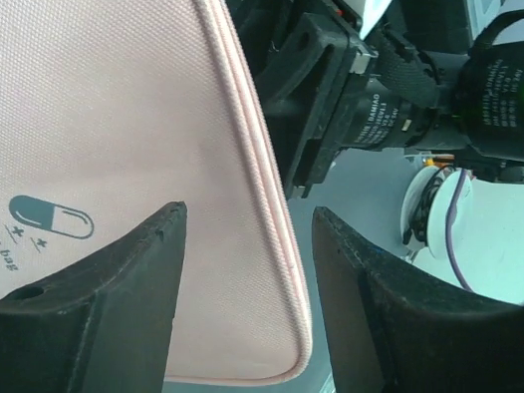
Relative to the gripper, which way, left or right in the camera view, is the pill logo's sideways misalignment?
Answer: left
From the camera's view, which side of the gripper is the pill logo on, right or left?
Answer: left
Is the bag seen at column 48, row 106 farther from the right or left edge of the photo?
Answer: right
